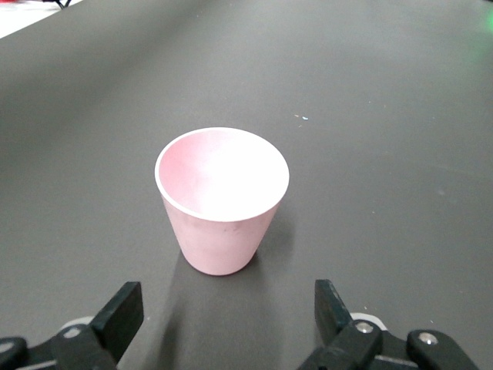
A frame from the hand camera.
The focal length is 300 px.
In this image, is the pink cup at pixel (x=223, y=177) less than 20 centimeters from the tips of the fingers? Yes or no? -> Yes
